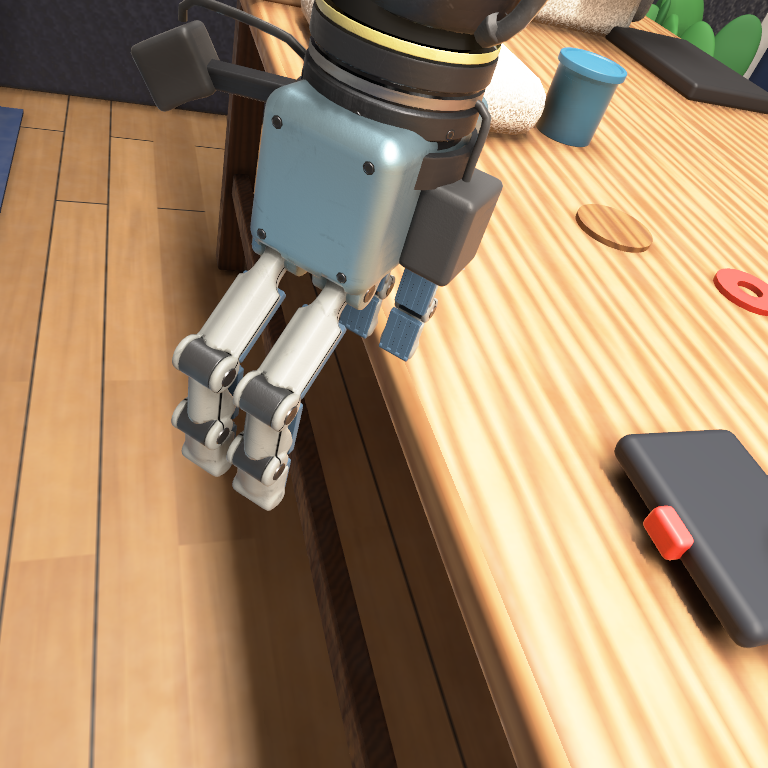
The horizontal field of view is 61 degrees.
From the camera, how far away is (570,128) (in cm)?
79.3

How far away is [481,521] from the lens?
35.3 centimetres

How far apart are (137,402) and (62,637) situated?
493 millimetres

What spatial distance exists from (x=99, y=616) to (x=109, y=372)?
543mm

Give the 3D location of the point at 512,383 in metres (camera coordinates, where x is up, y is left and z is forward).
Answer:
(0.000, -0.088, 0.445)

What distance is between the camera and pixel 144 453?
1246 millimetres

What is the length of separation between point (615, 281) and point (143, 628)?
864mm

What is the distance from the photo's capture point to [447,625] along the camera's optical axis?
1.145m

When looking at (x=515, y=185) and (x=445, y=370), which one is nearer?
(x=445, y=370)

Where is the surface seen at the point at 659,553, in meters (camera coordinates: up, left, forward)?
(-0.096, -0.155, 0.368)

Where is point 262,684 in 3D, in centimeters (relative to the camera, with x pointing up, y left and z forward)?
(-46.0, 18.6, 99.8)

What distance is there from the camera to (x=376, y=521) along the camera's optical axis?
1265mm

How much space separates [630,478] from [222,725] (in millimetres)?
807

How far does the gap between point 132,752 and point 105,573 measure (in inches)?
11.06

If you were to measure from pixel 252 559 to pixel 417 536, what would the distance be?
0.320 meters

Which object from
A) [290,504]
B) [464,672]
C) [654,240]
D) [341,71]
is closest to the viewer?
[341,71]

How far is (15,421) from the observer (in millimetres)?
1227

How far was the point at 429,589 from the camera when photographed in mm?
1187

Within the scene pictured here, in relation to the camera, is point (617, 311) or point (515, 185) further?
point (515, 185)

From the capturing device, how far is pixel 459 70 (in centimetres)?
20.0

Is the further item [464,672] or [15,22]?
[15,22]

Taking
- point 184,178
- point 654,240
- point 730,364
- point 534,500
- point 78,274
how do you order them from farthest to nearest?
point 184,178
point 78,274
point 654,240
point 730,364
point 534,500

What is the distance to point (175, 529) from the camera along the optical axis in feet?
3.768
